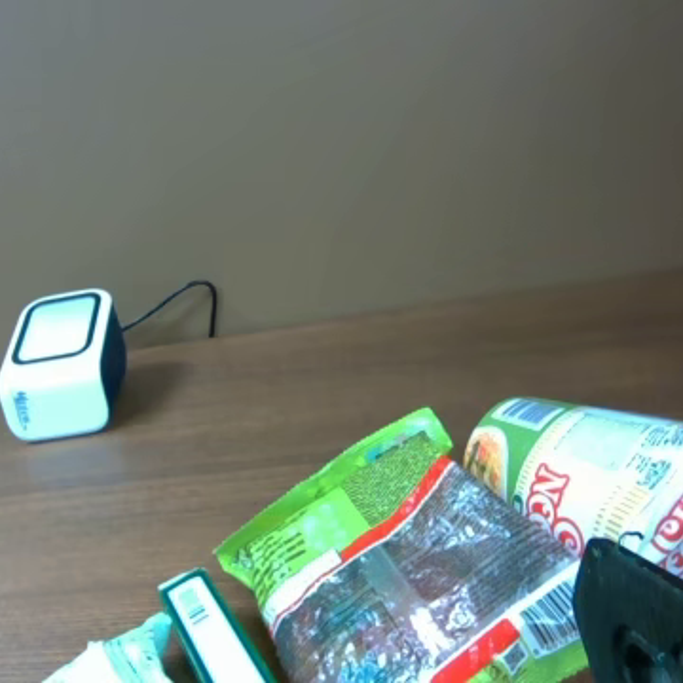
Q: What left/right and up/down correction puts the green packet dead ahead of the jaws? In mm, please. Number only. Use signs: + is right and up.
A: (+54, -131)
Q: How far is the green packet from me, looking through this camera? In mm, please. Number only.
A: 261
